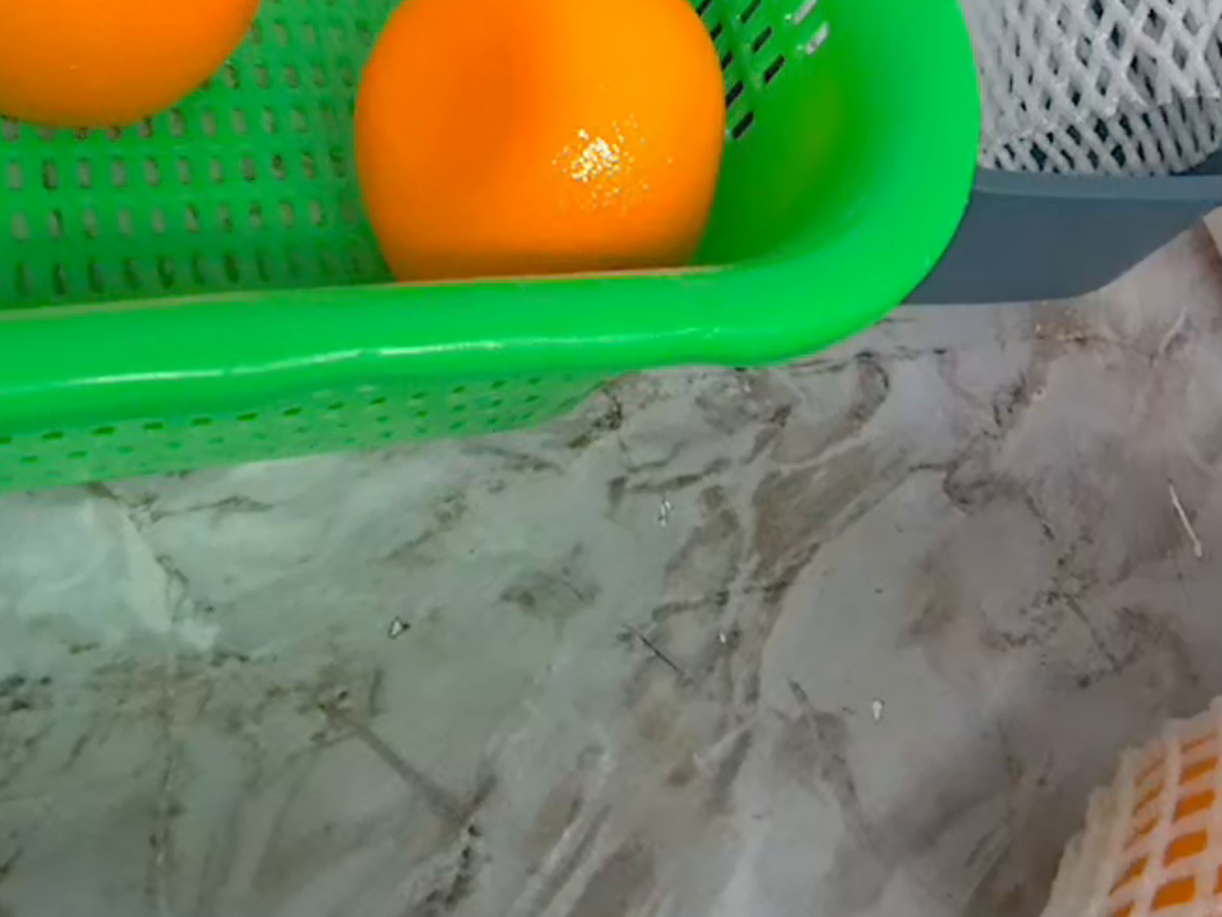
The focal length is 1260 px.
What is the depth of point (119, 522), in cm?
23.0
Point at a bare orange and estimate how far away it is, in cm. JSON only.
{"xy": [536, 94], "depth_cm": 21.8}
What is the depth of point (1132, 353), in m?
0.336
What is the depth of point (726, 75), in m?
0.252
